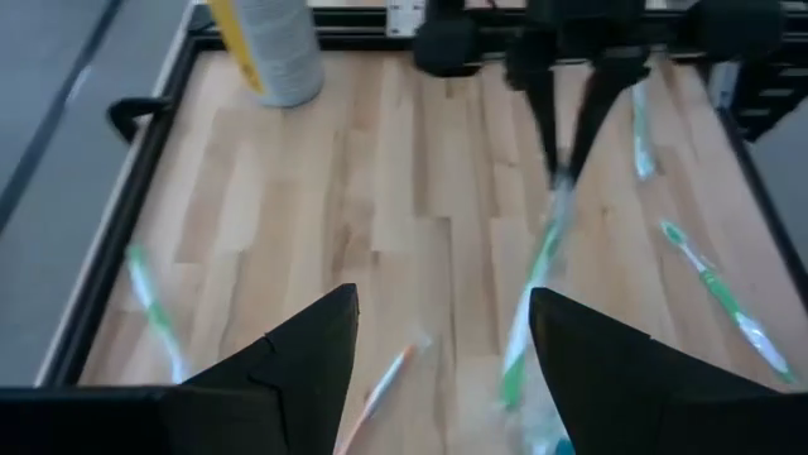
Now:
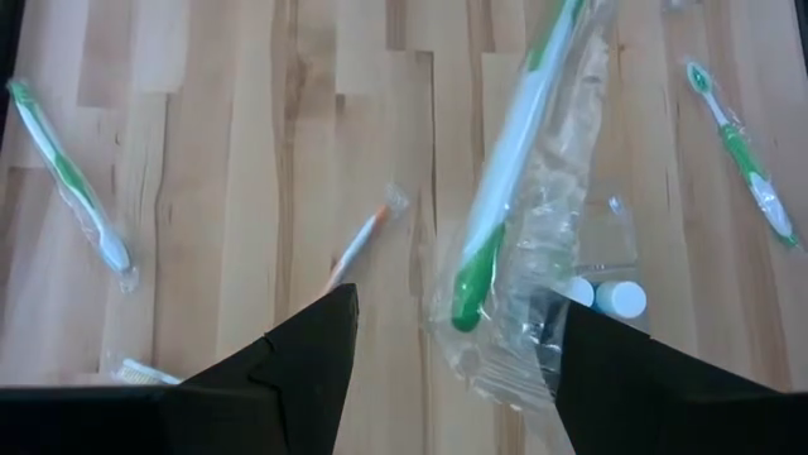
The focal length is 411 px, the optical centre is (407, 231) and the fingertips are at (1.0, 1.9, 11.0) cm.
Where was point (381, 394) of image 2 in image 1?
out of view
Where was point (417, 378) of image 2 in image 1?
out of view
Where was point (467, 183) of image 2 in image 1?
[483, 323]
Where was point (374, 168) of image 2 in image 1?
[402, 312]
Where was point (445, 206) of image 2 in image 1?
[463, 345]
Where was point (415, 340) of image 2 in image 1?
out of view
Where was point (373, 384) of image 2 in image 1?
out of view
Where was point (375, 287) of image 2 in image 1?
[402, 421]
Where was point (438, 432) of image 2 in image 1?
out of view
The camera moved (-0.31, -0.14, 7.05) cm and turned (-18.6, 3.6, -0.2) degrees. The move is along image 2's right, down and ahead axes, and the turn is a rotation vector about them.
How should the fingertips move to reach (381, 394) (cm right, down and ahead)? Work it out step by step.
Match in image 1: out of view, so can't triangulate
Estimated depth ≈ 32.1 cm
Right of the camera = (x − centre x) × depth / focal length = (381 − 407) × 32.1 / 411 = -2.0 cm
Down from the camera = (y − centre y) × depth / focal length = (394 − 231) × 32.1 / 411 = 12.7 cm
Offset = (right, down, depth) − fingertips = (-2.0, 12.7, 32.1) − (1.0, 1.9, 11.0) = (-3.0, 10.8, 21.1) cm
If I closed now, would that point be between the fingertips? no
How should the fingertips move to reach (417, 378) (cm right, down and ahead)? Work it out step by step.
Match in image 1: out of view, so can't triangulate
Estimated depth ≈ 32.5 cm
Right of the camera = (x − centre x) × depth / focal length = (417 − 407) × 32.5 / 411 = 0.8 cm
Down from the camera = (y − centre y) × depth / focal length = (378 − 231) × 32.5 / 411 = 11.6 cm
Offset = (right, down, depth) − fingertips = (0.8, 11.6, 32.5) − (1.0, 1.9, 11.0) = (-0.2, 9.7, 21.5) cm
If I closed now, would that point be between the fingertips? no
